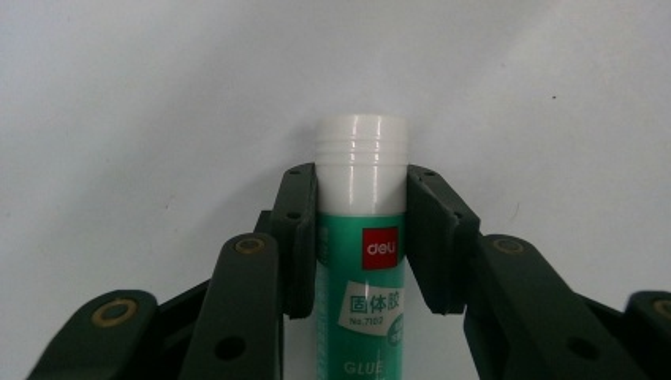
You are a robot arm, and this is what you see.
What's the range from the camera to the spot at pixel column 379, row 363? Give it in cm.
Approximately 8.2 cm
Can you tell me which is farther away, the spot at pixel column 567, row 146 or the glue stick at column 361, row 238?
The spot at pixel column 567, row 146
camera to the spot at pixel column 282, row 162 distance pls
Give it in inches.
Approximately 4.3 in
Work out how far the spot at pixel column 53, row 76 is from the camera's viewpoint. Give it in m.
Approximately 0.102 m
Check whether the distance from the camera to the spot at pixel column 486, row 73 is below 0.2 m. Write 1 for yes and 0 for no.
1
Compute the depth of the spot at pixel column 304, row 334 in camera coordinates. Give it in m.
Approximately 0.113 m
